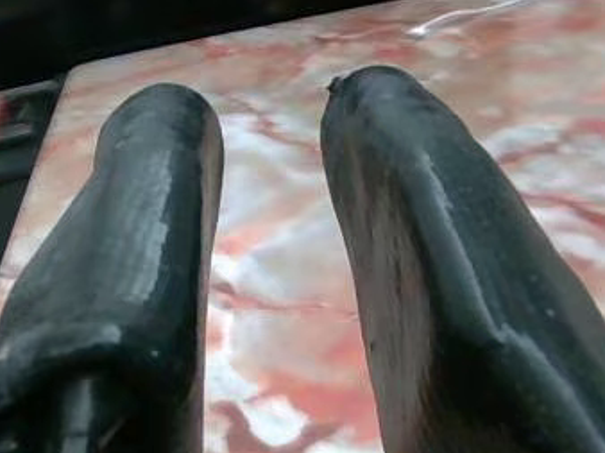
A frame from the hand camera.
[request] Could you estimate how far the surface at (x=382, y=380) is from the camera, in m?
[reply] 0.084 m
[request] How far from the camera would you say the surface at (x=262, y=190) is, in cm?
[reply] 48.1 cm
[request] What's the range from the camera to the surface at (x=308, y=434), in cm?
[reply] 29.3 cm
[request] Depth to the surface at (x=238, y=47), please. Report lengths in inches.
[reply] 32.8 in
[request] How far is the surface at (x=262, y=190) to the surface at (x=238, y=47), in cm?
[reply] 39.9 cm
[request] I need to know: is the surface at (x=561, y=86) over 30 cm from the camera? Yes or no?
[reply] yes
